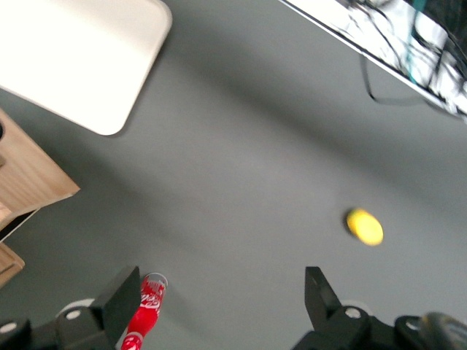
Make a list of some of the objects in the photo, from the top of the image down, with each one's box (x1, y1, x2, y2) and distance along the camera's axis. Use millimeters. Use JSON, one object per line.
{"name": "white tabletop", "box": [0, 0, 171, 135], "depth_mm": 518}
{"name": "wooden drawer cabinet", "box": [0, 110, 79, 287], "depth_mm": 316}
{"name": "yellow ball", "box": [347, 209, 384, 246], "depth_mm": 609}
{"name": "red soda can", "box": [121, 273, 168, 350], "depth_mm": 570}

